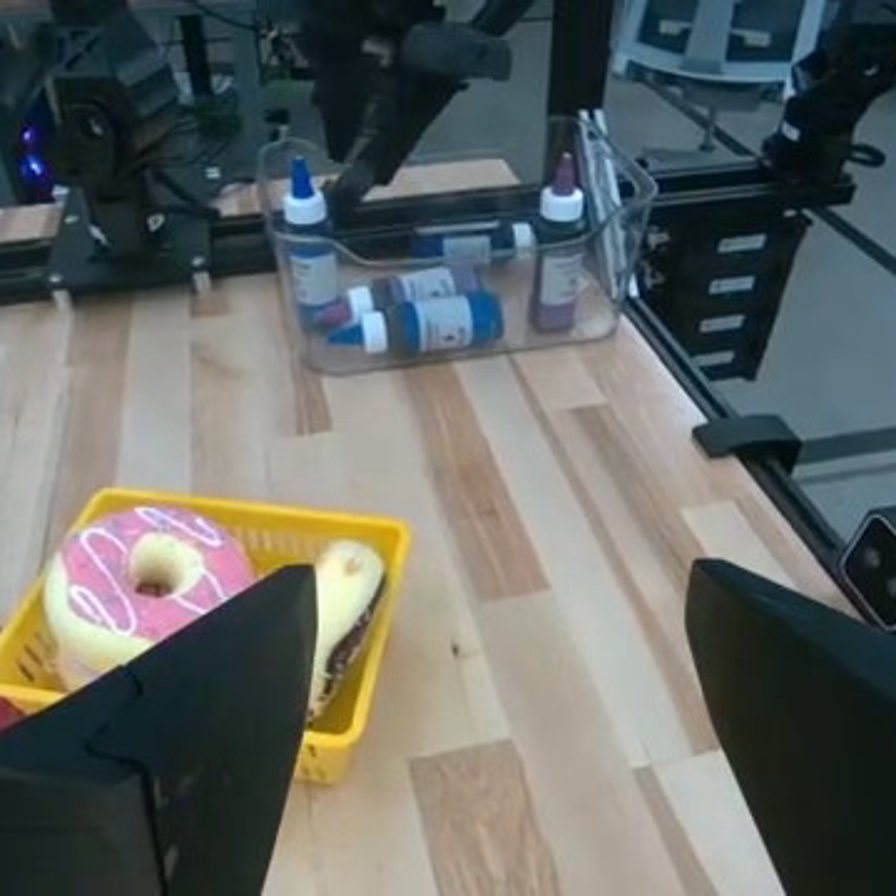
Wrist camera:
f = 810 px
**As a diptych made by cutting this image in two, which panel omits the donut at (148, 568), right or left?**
right

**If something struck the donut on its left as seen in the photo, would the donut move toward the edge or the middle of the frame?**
the middle

